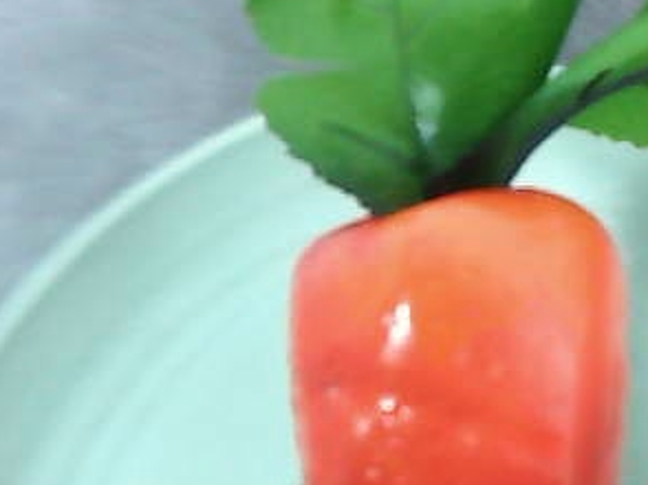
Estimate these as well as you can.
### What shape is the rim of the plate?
The visible part of the rim is a smooth, rounded curve.

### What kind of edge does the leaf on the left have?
Jagged, with small teeth

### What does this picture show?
A shiny orange-red carrot, probably a toy, with green leaves lies on a pale green plate on a grey surface.

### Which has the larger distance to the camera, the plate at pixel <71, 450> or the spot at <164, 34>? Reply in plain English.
Farther: the spot at <164, 34>

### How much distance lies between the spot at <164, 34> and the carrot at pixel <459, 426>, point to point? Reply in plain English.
About 0.187 m.

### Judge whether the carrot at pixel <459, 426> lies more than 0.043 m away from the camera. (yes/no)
Yes.

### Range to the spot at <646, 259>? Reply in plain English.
About 0.187 m from the camera.

